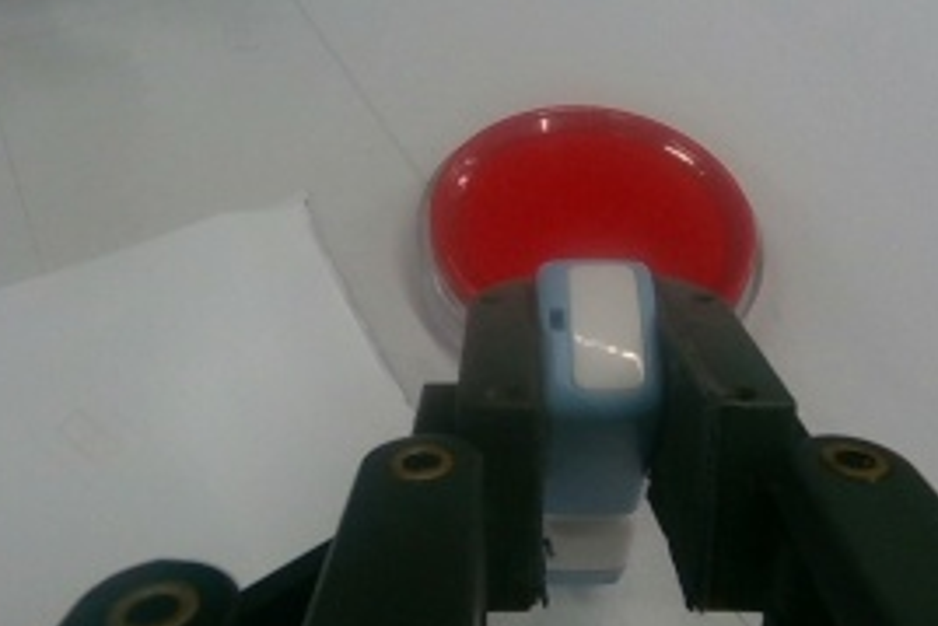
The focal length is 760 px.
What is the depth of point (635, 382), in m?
0.088
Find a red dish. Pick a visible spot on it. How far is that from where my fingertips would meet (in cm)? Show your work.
Where the fingertips would meet: pixel (583, 344), depth ≈ 11.2 cm
Red dish: pixel (579, 183), depth ≈ 18.6 cm
Ahead = object depth − fingertip depth = 18.6 − 11.2 = 7.4 cm
Right of the fingertips ≈ 0.5 cm
Down from the fingertips ≈ -3.5 cm
Total distance = √(ahead² + right² + down²) = √(7.4² + 0.5² + (-3.5)²) = 8.2 cm
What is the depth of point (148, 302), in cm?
17.3
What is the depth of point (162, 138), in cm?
20.6
